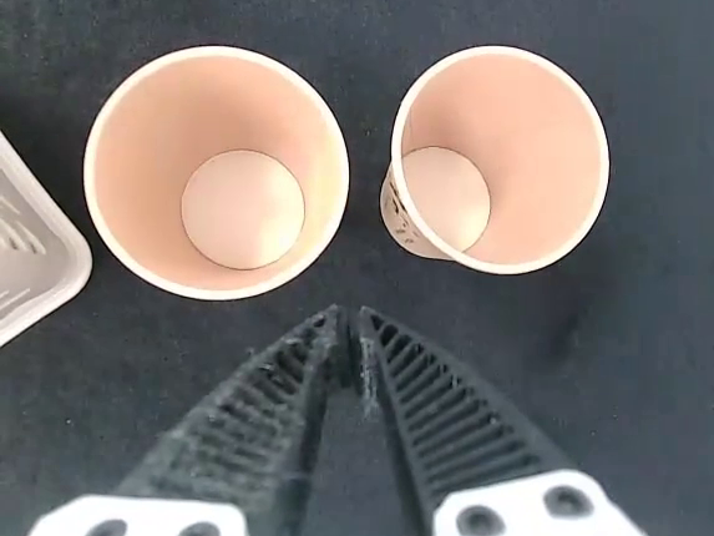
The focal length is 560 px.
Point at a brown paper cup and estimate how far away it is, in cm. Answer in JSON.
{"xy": [217, 168], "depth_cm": 24.5}
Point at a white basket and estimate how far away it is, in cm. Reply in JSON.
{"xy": [45, 256], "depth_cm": 19.8}
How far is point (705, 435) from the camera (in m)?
0.29
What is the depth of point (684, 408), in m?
0.28
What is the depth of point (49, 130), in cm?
23.6
